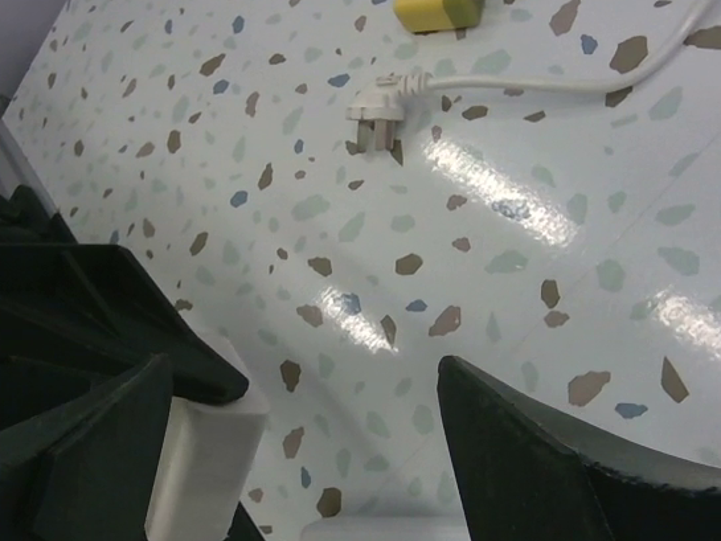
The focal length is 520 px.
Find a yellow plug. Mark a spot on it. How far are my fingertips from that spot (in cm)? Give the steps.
Where the fingertips would meet: at (303, 368), depth ≈ 14.9 cm
Yellow plug: at (427, 5), depth ≈ 28.3 cm
Ahead = object depth − fingertip depth = 28.3 − 14.9 = 13.4 cm
Right of the fingertips ≈ 6.7 cm
Down from the fingertips ≈ -18.3 cm
Straight-line distance = √(ahead² + right² + down²) = √(13.4² + 6.7² + (-18.3)²) = 23.7 cm
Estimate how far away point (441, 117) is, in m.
0.294
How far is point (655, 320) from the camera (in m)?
0.222
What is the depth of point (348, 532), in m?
0.252
